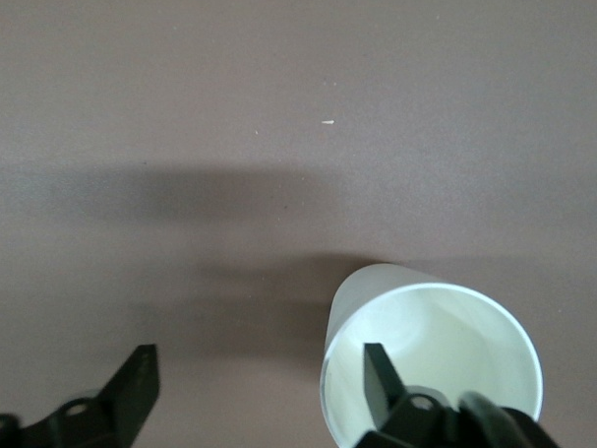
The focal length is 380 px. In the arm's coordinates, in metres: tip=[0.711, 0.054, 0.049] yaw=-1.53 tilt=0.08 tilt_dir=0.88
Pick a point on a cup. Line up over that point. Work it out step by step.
Cup: pixel (451, 342)
Spot straight below the gripper: (270, 313)
Gap right in the picture ≈ 0.092 m
Gap up in the picture ≈ -0.006 m
Picture right, in the arm's axes = (cos(yaw), sin(yaw)) = (cos(-1.53), sin(-1.53)) = (0.041, -0.999)
Picture up, in the arm's axes = (-sin(yaw), cos(yaw)) = (0.999, 0.041)
Move = gap right · picture right + gap up · picture up = 0.092 · (0.041, -0.999) + (-0.006) · (0.999, 0.041) = (-0.002, -0.092) m
Target = tip + move = (0.711, 0.054) + (-0.002, -0.092) = (0.709, -0.038) m
Length of the move = √((-0.002)² + (-0.092)²) = 0.092 m
Lined up to begin with (within 0.02 m)? 0.092 ≥ 0.02, so no
